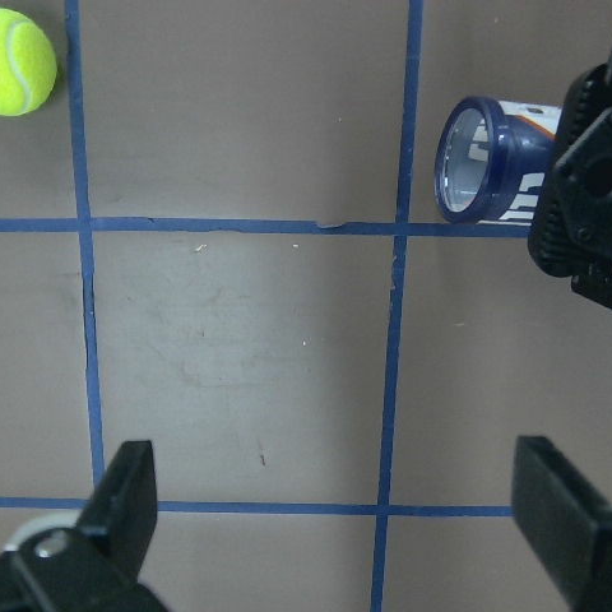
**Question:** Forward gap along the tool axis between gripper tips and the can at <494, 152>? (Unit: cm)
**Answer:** roughly 20.9 cm

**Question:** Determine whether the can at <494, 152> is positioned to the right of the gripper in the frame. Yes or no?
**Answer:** yes

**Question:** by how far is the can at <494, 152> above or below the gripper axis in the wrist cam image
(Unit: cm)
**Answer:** up by 8.6 cm

